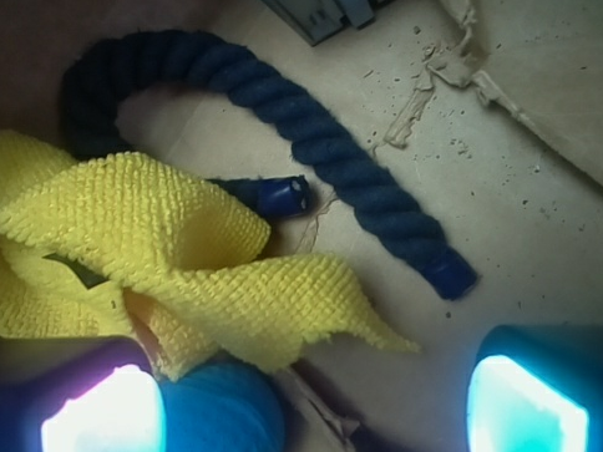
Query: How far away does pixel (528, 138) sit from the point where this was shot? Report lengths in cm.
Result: I'd say 12 cm.
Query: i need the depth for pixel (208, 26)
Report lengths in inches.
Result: Pixel (208, 26) sits about 6 in away.
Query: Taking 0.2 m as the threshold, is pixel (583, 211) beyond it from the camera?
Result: no
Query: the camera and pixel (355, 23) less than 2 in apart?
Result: no
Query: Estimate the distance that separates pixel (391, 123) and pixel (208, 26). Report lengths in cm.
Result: Just about 7 cm.
